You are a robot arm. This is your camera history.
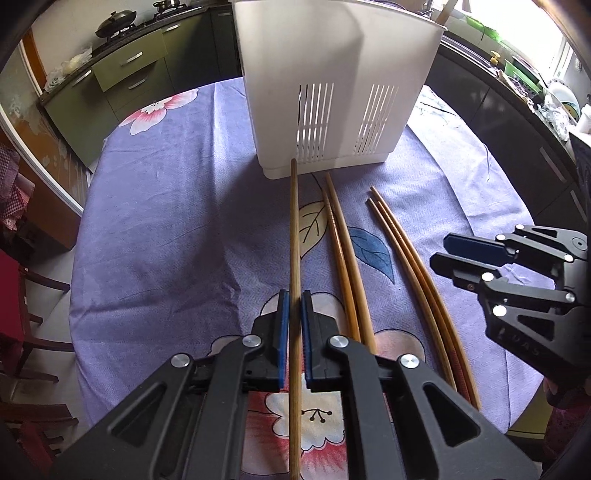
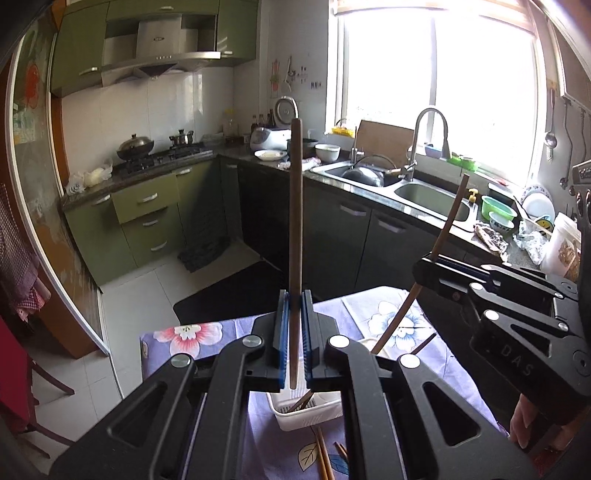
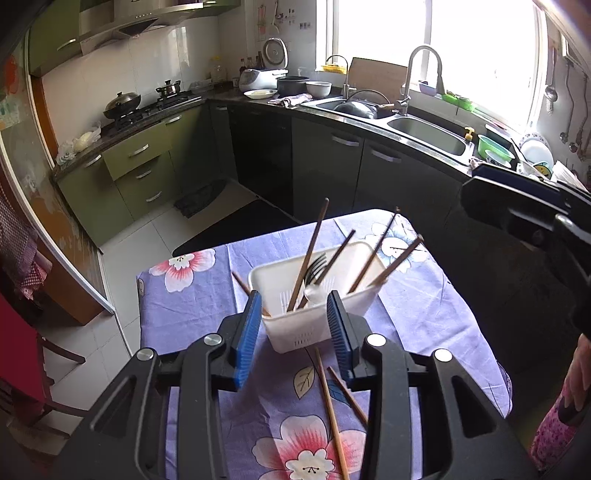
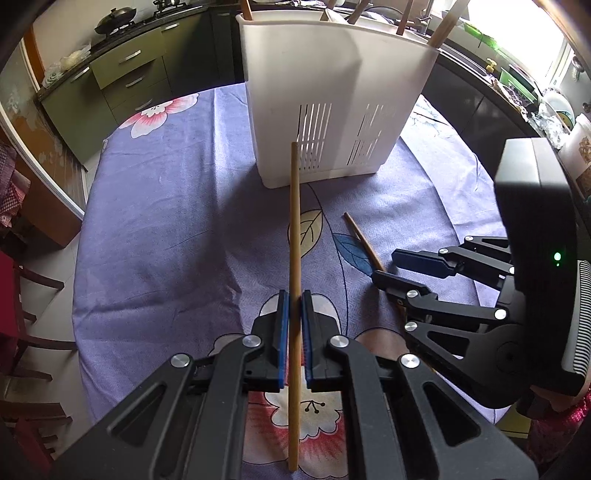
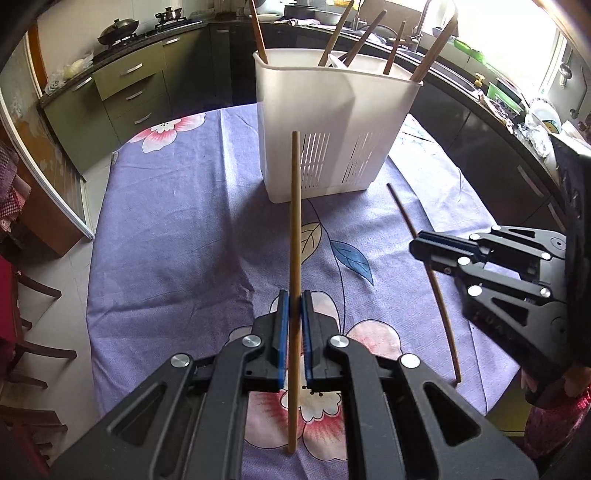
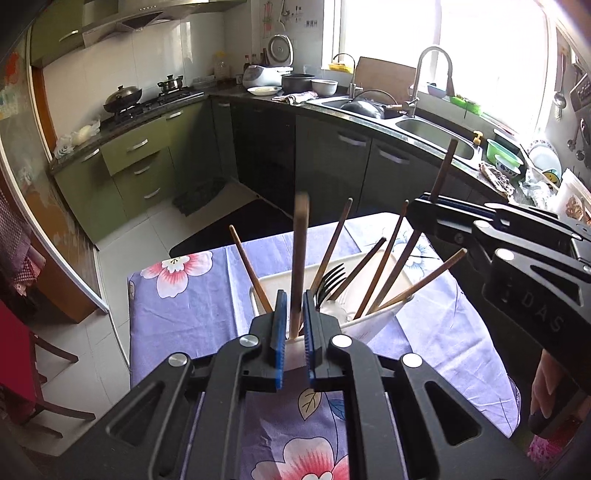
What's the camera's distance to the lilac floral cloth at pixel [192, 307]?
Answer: Roughly 34.1 cm
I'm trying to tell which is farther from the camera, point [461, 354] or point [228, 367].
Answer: Point [461, 354]
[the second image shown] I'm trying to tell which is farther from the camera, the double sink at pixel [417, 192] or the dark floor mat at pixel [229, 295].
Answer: The dark floor mat
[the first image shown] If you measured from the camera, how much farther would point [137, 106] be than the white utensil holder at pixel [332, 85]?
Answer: Roughly 99.1 cm
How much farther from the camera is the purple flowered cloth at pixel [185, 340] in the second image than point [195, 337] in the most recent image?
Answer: 9.6 cm
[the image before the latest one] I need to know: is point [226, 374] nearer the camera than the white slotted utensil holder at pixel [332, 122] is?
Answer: Yes
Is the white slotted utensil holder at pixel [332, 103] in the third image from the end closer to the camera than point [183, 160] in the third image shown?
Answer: Yes
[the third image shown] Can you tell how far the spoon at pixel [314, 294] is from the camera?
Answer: Roughly 24.5 cm
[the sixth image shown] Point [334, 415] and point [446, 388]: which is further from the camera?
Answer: Point [334, 415]
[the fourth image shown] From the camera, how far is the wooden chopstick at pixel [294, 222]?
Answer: Roughly 13.8 cm
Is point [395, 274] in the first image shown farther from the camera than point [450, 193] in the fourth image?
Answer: No
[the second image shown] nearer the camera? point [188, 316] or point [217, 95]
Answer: Point [188, 316]
